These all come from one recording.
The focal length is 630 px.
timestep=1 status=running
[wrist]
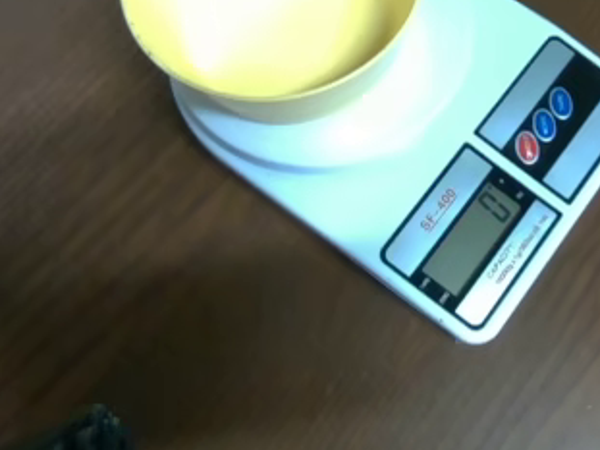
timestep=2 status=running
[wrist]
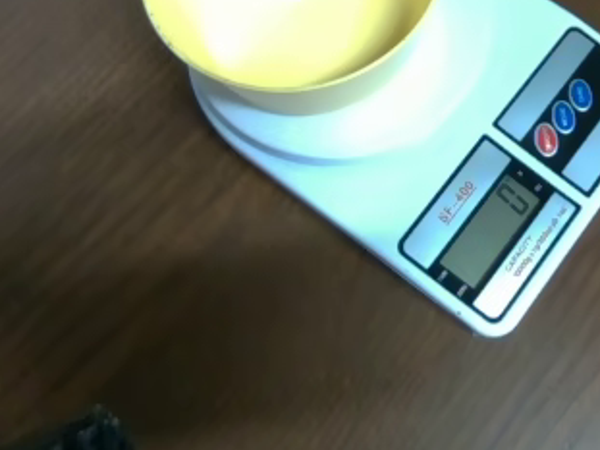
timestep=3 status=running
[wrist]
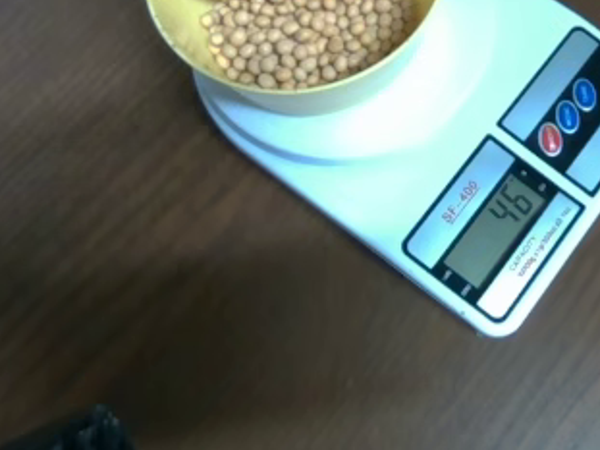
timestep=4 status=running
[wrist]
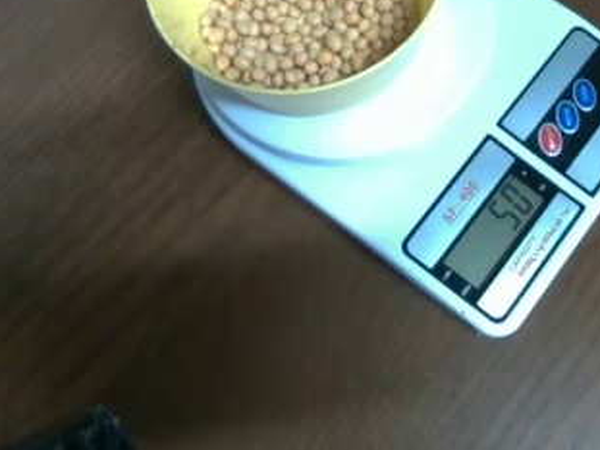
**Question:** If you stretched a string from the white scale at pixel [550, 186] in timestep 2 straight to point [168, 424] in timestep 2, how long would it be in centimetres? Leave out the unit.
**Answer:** 19.8

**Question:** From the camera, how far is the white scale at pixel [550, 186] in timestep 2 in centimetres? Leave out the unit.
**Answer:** 26.8

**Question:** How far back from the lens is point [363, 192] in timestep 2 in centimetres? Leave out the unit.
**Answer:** 27.8

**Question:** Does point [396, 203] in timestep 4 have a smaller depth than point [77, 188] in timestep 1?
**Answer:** yep

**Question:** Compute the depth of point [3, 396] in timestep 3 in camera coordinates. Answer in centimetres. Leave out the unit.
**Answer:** 30.6

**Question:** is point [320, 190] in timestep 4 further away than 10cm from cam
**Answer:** yep

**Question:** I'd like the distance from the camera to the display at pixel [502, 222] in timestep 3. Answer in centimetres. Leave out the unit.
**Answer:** 26.6

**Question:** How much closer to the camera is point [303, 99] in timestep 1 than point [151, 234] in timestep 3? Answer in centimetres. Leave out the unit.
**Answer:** 7.6

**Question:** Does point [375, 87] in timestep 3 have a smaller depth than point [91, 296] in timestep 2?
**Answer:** yep

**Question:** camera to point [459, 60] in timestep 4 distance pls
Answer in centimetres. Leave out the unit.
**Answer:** 27.8

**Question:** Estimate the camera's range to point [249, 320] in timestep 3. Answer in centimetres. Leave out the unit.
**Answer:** 29.3

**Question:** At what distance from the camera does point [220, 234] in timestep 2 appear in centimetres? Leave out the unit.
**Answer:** 30.8

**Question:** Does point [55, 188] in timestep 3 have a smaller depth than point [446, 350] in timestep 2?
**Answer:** nope

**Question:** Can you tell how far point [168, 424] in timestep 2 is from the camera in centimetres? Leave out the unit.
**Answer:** 28.6

